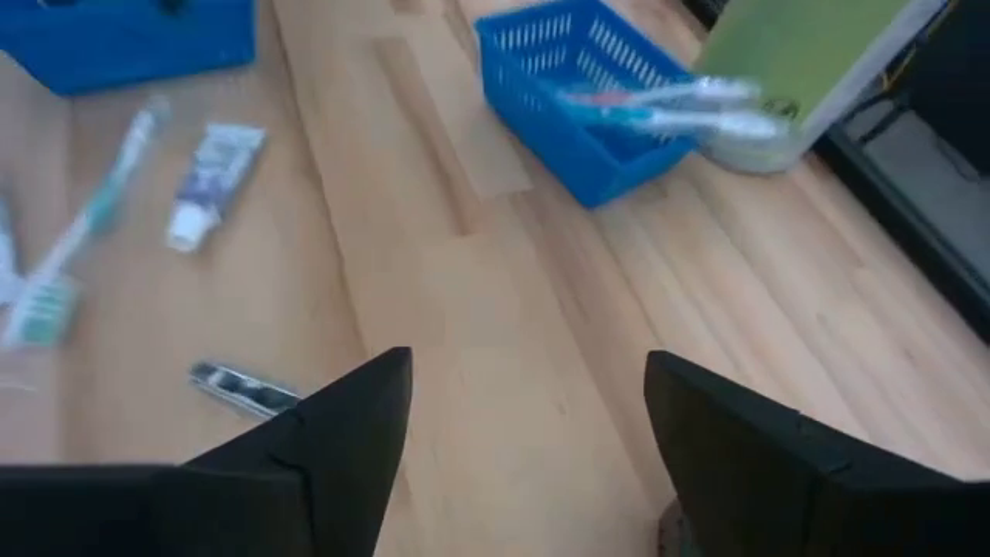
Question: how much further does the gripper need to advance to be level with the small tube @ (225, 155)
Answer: 0.214 m more.

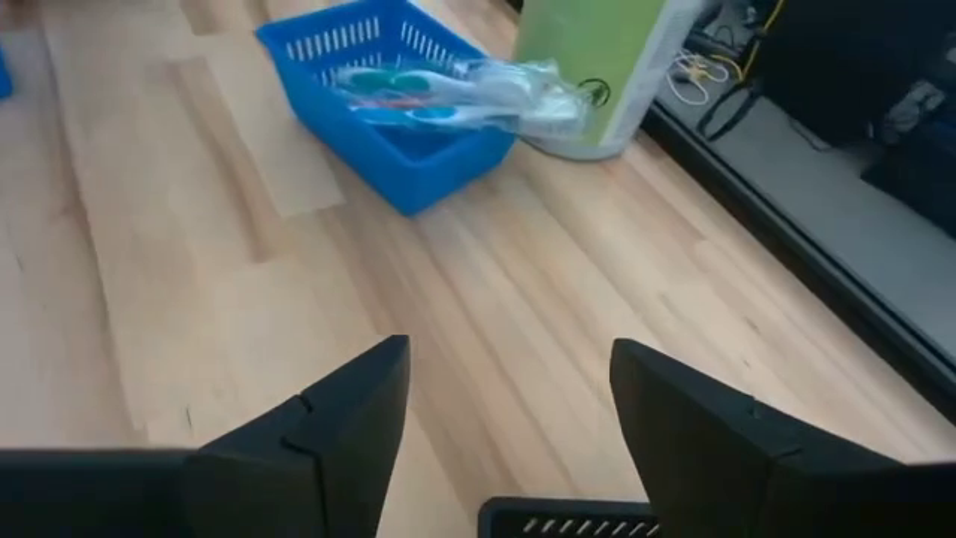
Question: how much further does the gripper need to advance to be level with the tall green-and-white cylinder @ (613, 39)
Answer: 0.220 m more.

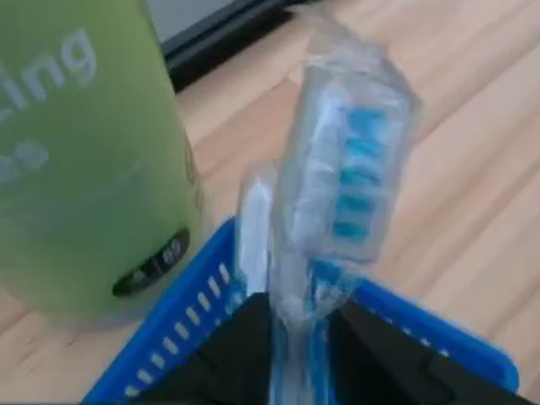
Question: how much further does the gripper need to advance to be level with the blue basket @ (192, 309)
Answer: 0.058 m more.

